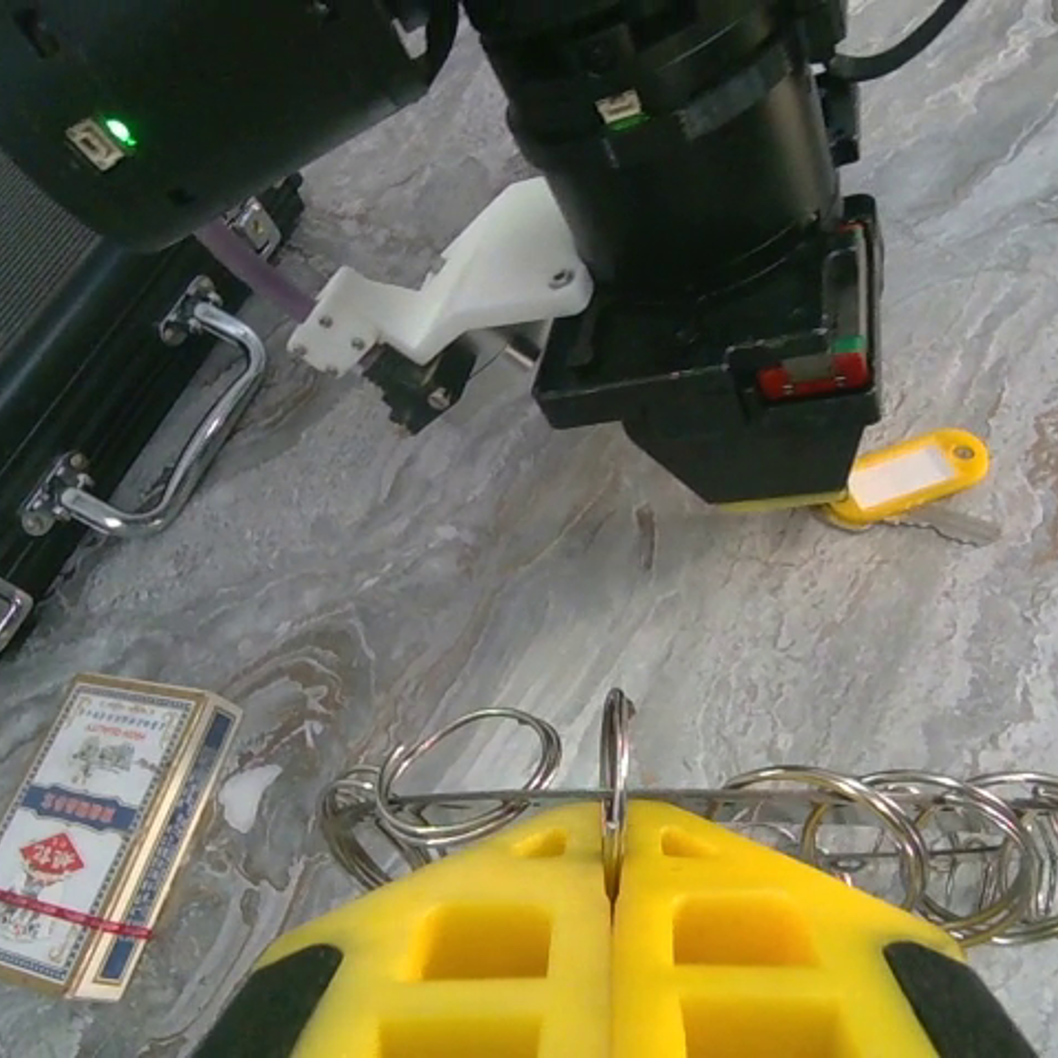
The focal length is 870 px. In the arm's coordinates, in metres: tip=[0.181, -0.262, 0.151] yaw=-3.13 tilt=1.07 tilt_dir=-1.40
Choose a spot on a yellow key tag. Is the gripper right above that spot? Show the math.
Yellow key tag: pixel (909, 474)
Where the gripper would land: (773, 999)
Offset right in the picture: about 0.056 m
Offset up in the picture: about 0.132 m
Picture right, in the arm's axes = (cos(yaw), sin(yaw)) = (cos(-3.13), sin(-3.13)) = (-1.000, -0.012)
Picture up, in the arm's axes = (-sin(yaw), cos(yaw)) = (0.012, -1.000)
Move = offset right * picture right + offset up * picture up = 0.056 * (-1.000, -0.012) + 0.132 * (0.012, -1.000) = (-0.054, -0.133) m
New position = tip + move = (0.181, -0.262) + (-0.054, -0.133) = (0.127, -0.395) m
Length of the move = sqrt((-0.054)^2 + (-0.133)^2) = 0.144 m
Lined up (within 0.02 m)? 0.144 >= 0.02, so no
